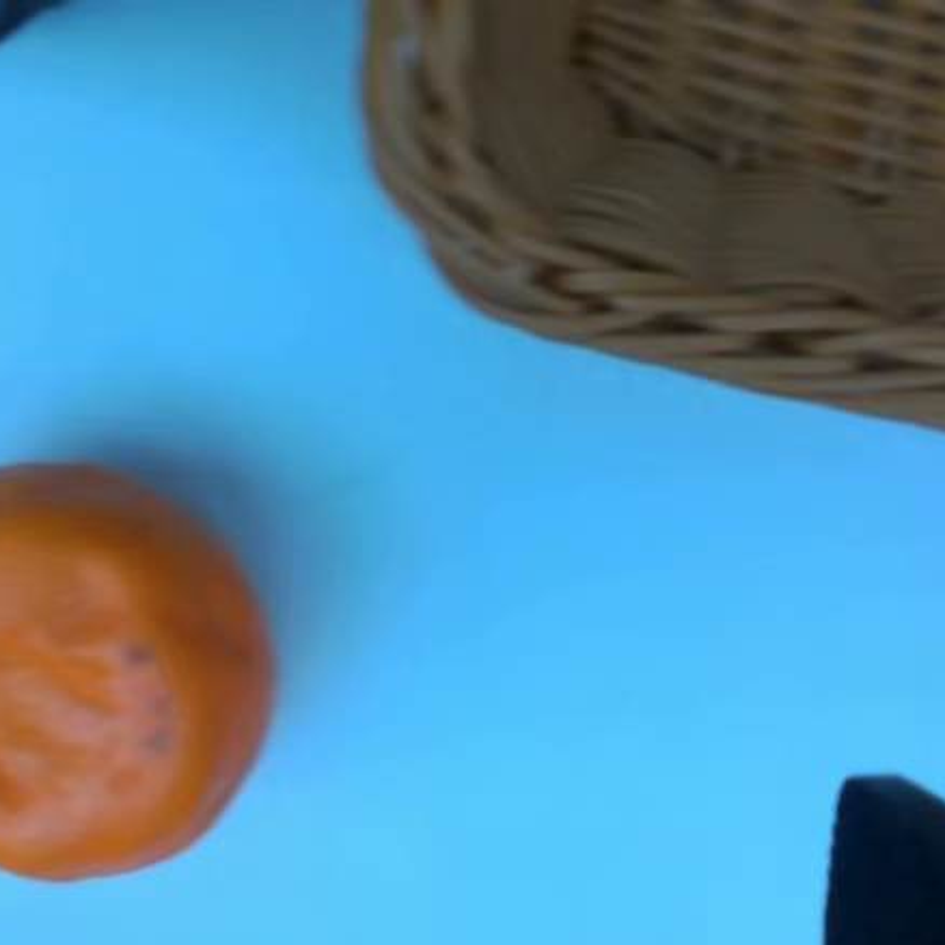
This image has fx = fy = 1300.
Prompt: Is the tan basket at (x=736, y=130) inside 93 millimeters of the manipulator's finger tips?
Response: no

